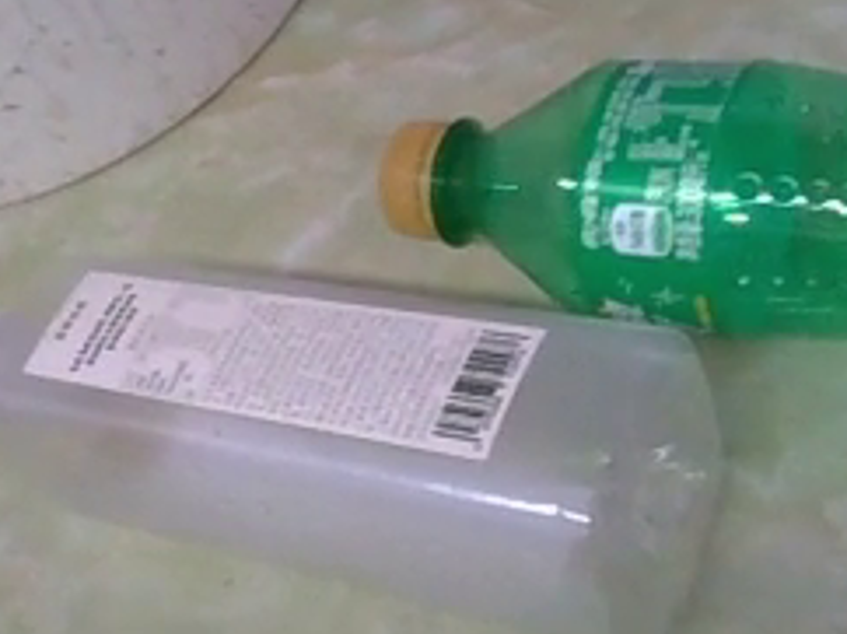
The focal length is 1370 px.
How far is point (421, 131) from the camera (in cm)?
34.4
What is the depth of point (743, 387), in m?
0.317
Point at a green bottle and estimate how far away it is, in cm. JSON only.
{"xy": [768, 211], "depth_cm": 27.1}
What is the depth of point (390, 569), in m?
0.283
